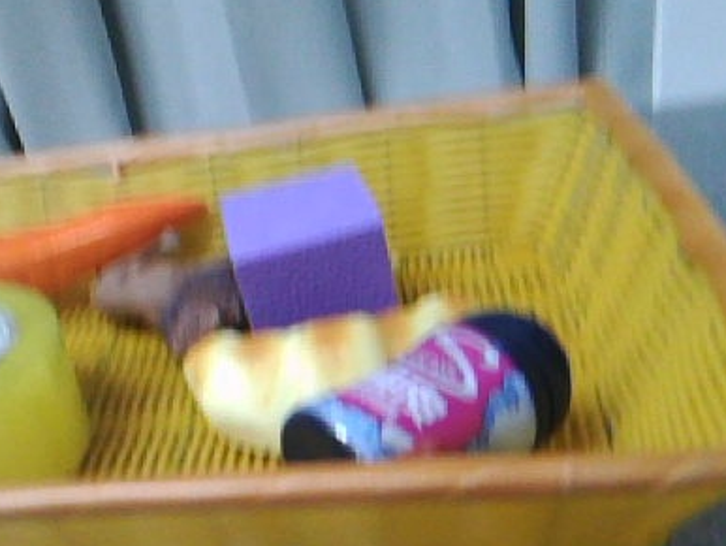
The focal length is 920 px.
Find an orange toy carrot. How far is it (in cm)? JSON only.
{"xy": [51, 256], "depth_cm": 42.9}
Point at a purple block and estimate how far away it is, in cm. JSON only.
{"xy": [307, 243], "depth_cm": 34.3}
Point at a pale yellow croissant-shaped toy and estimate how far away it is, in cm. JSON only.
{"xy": [249, 379], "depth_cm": 31.4}
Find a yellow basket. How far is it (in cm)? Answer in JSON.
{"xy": [540, 202], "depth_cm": 42.3}
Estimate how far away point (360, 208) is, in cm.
35.6
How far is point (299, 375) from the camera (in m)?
0.304
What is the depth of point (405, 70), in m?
0.632
